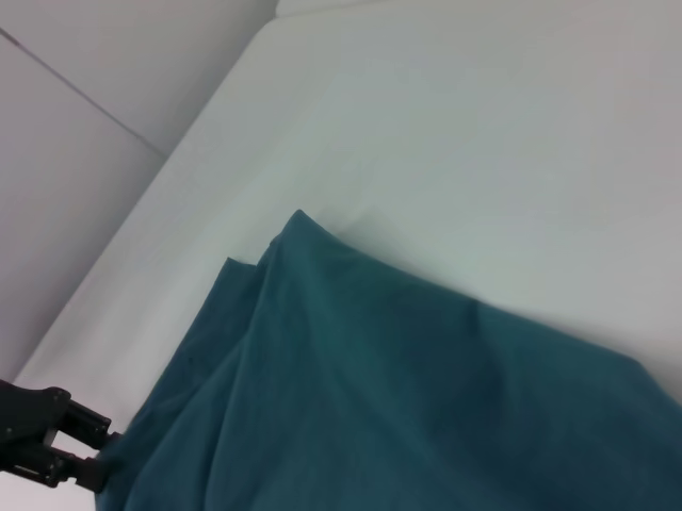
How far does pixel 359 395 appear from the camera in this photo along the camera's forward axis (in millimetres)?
342

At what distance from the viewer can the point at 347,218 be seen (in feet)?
1.48

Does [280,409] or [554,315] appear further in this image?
[280,409]

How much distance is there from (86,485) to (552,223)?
35.1cm

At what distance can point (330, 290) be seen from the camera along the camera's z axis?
0.40 m

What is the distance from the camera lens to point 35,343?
737mm

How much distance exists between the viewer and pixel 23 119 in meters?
0.69

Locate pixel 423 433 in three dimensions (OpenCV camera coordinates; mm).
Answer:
(36, 83, 305)

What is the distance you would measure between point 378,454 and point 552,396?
0.291 ft

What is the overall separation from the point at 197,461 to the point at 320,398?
0.10 meters

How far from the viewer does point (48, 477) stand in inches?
16.83

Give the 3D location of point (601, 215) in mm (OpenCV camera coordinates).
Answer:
(123, -20, 314)

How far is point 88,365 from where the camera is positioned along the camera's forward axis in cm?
61.3

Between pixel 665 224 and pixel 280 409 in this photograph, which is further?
pixel 280 409

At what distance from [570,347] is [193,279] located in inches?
14.30

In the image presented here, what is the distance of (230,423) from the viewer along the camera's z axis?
406 mm

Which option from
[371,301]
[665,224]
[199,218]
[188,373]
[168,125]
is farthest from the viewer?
[168,125]

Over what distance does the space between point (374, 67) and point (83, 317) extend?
398mm

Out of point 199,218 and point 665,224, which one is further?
point 199,218

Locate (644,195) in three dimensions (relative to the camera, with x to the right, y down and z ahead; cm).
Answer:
(13.9, -2.9, 30.5)

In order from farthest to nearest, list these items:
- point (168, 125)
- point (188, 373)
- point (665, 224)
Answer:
point (168, 125) > point (188, 373) > point (665, 224)

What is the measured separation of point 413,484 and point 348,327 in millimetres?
104

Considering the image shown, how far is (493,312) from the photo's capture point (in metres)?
0.32
